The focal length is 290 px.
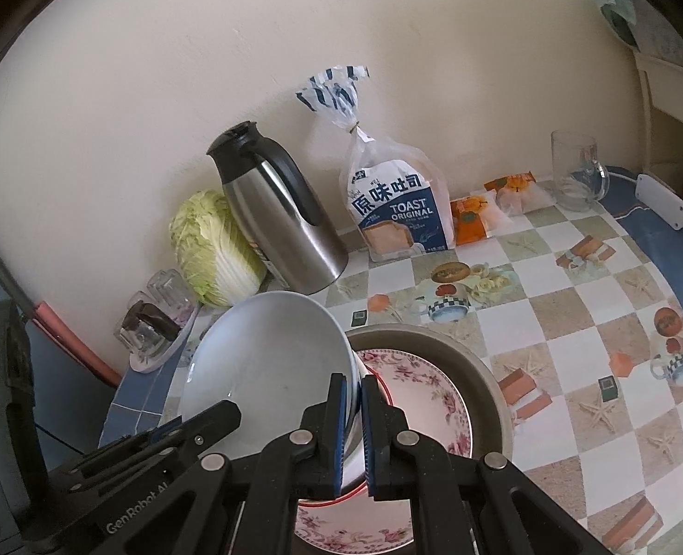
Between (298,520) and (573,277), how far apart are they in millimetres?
392

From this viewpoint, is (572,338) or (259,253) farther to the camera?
(259,253)

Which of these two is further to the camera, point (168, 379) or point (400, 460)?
point (168, 379)

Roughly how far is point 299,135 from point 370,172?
0.189 meters

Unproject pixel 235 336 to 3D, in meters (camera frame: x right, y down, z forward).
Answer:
(-0.070, 0.037, 0.175)

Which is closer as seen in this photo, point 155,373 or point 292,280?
point 292,280

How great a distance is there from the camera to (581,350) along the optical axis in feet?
0.672

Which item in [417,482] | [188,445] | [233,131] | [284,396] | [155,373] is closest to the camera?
[417,482]

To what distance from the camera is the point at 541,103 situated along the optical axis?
1.110 feet

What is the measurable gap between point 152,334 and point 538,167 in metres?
0.857

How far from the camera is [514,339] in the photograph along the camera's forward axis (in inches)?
9.99

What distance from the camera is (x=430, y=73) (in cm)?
35.4

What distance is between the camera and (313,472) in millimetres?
64

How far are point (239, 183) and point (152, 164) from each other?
1.049 feet

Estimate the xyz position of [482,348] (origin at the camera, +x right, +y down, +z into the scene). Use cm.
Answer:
(14.8, 7.1, 26.5)

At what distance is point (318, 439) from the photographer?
0.076m

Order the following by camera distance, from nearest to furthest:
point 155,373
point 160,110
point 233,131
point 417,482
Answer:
point 417,482, point 233,131, point 160,110, point 155,373

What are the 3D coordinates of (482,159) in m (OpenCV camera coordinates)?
(0.248, -0.218, 0.435)

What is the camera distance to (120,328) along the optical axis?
1.742 feet

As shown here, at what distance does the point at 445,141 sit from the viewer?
0.427 m

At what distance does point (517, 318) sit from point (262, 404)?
10.61 inches

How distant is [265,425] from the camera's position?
0.506ft

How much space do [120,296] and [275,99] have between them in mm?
814
